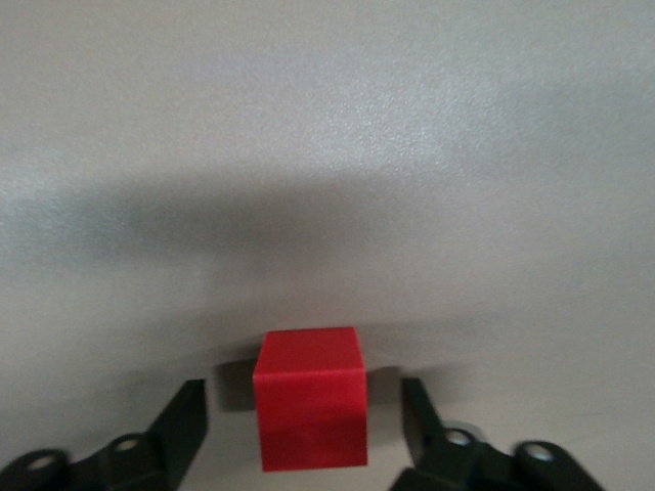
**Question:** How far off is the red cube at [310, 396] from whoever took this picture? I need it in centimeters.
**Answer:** 12 cm from the camera.

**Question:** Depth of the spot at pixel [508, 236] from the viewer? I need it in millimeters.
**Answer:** Its depth is about 147 mm.

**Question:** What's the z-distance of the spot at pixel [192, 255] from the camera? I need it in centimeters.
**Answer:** Estimated at 14 cm.

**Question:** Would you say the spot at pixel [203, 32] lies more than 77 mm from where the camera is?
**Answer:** yes

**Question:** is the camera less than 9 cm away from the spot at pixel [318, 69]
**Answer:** no

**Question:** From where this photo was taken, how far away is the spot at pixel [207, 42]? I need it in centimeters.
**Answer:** The depth is 13 cm.

